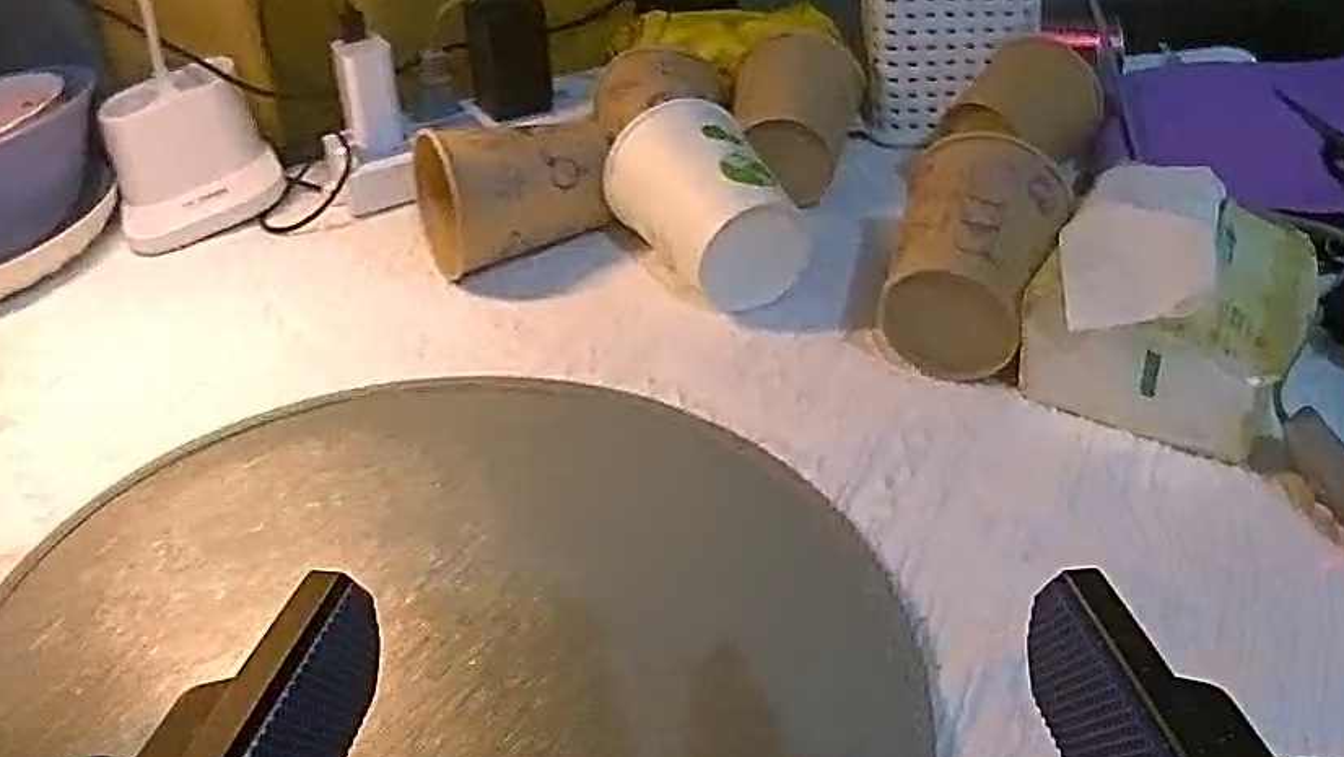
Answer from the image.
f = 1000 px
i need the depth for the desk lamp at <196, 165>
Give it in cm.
52.7 cm

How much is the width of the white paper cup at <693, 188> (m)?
0.057 m

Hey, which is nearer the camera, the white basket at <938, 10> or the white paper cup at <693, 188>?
the white paper cup

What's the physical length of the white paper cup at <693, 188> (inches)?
4.0 in

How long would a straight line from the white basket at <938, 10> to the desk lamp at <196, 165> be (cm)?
42.8 cm

